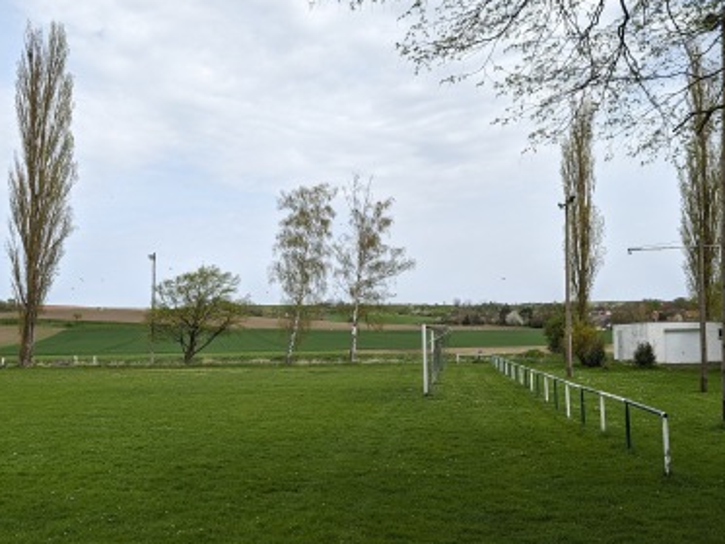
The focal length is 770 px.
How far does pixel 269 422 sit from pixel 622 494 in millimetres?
8846

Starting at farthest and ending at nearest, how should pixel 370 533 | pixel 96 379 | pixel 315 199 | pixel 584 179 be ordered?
pixel 315 199, pixel 584 179, pixel 96 379, pixel 370 533

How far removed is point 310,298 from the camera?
51.6 meters

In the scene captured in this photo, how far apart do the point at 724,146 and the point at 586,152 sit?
3025cm

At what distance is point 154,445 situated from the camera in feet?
41.1

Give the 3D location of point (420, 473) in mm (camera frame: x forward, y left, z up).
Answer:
(9836, -756, -2620)

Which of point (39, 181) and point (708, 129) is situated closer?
point (708, 129)

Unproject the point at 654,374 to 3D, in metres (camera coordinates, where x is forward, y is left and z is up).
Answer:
(33.96, -12.94, -4.56)

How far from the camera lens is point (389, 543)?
6381 millimetres

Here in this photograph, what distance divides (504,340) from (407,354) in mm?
17375

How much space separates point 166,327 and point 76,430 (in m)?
39.0

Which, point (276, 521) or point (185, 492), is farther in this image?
point (185, 492)

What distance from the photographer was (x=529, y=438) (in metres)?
13.0

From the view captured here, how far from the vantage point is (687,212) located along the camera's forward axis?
133 feet

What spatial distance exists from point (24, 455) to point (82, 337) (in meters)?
68.0

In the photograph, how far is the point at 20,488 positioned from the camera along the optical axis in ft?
29.3

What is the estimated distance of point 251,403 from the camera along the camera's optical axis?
2021 centimetres

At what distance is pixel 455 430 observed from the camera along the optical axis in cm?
1430

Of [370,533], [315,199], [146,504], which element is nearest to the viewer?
[370,533]

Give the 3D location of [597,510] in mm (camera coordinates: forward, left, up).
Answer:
(7587, -2360, -2394)

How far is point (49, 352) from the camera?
65.1m

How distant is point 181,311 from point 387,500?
46565 millimetres

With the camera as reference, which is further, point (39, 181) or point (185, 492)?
point (39, 181)
